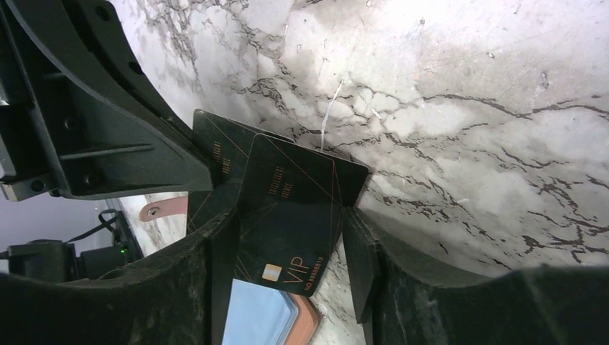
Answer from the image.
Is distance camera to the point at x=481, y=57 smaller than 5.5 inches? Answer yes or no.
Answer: yes
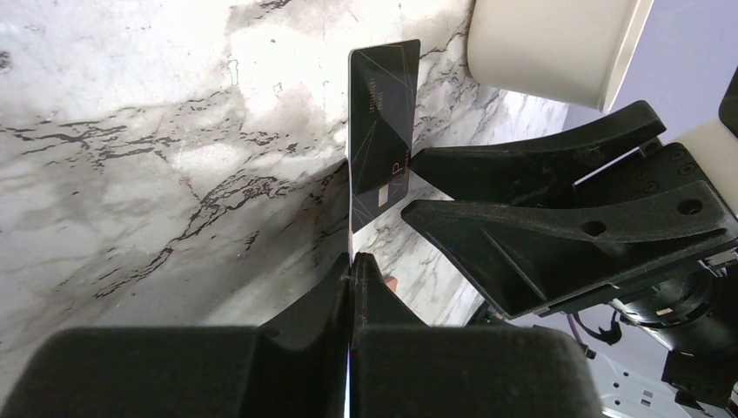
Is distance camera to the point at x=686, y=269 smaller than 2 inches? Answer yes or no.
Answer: no
